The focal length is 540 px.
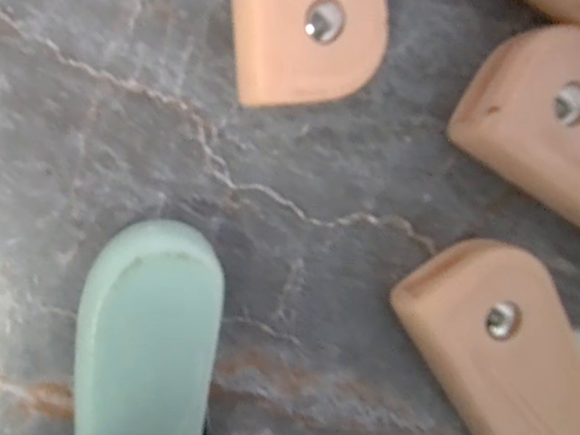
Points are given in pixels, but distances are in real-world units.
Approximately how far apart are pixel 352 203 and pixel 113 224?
0.038 metres

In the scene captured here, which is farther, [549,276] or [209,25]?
[549,276]

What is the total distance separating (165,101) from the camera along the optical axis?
0.081 meters

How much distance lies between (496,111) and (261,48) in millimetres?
35

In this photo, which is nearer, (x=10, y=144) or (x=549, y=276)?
(x=10, y=144)

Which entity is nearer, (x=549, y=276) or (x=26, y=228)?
(x=26, y=228)

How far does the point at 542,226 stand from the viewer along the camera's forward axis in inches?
4.07

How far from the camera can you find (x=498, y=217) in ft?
0.331

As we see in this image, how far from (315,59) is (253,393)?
0.169 ft

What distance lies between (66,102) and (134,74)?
0.44 inches

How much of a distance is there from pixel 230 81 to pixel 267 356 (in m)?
0.043

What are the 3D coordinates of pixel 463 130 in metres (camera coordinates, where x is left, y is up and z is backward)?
(-0.024, 0.012, -0.091)

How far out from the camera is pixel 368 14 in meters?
0.080

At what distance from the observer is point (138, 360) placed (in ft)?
0.262

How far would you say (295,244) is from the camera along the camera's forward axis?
91 millimetres

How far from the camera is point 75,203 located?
79 millimetres

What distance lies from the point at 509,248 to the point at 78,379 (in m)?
0.068

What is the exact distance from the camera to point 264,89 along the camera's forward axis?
76 millimetres

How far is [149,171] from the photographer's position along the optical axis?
0.082m

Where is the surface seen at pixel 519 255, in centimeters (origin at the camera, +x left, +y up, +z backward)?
(-3.2, -0.5, -9.5)

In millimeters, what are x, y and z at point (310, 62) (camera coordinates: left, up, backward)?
(-2, 20, -78)
